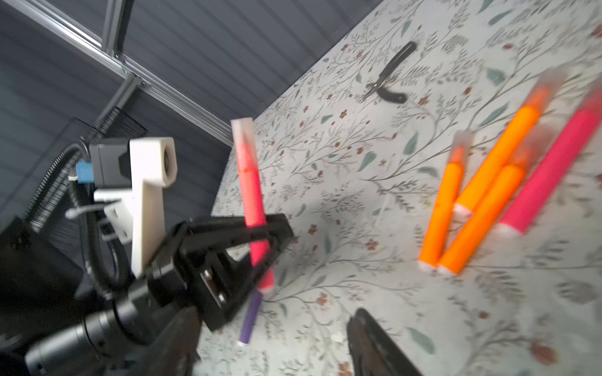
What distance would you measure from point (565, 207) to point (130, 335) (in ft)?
1.043

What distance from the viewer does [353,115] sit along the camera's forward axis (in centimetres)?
42.1

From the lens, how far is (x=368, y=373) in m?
0.085

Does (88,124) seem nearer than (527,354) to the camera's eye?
No

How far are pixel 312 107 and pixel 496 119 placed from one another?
0.350 meters

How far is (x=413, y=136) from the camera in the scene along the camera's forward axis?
31.5 centimetres

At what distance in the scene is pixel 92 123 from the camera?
623 mm

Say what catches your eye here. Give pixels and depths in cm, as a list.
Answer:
- capped pink-red pen [253,191]: 18.1 cm

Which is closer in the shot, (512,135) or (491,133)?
(512,135)

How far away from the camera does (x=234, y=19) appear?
0.601 metres

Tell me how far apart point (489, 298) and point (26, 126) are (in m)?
0.894

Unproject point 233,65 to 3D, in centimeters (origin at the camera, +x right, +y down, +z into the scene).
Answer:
(-20.6, -34.2, 70.7)

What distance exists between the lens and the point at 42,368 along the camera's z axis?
154 mm

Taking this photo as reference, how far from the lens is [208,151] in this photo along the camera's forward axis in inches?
33.93

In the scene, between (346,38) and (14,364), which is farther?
(346,38)

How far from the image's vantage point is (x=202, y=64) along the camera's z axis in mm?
716

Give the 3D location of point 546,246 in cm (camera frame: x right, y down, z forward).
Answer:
(16.9, 3.8, 19.4)

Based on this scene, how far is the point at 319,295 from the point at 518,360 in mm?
182
